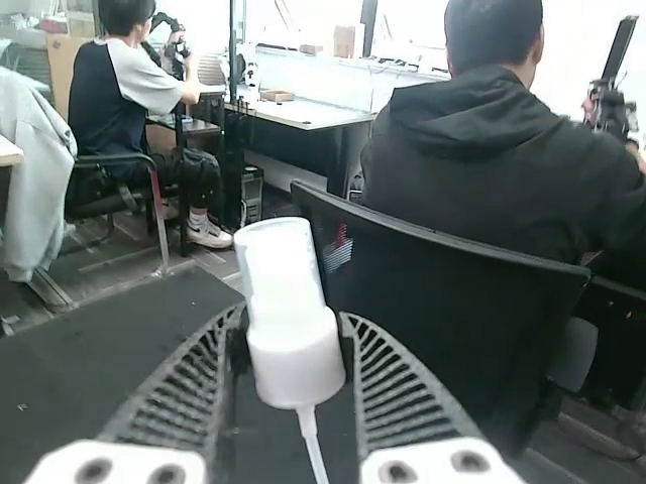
Q: Quick sanity check: the spot at pixel column 51, row 334 more than 100 centimetres out from the camera? Yes or no?
A: No
Q: Tell me the distance from the camera to the spot at pixel column 97, row 173. Round it. Don't use digits.
A: One hundred sixty-six centimetres
Q: camera-to-spot at pixel column 93, row 130 minus camera-to-spot at pixel column 48, row 324? Round it. Don't use digits.
A: One hundred four centimetres
Q: what is distance of the spot at pixel column 32, row 160 to the camera
Round it. Don't use digits.
A: One hundred forty centimetres
Q: How far would I have to move to get from the spot at pixel column 93, row 130 to the spot at pixel column 97, row 173 in a straight line? Round it. Don't use digits.
A: Seventeen centimetres
Q: What depth would a depth sensor at the camera report for the spot at pixel column 203, row 272? Round it. Don't use digits.
A: Seventy-eight centimetres
Q: Estimate the camera's range to the spot at pixel column 17, row 102. Round it. Don't use digits.
A: One hundred thirty-four centimetres
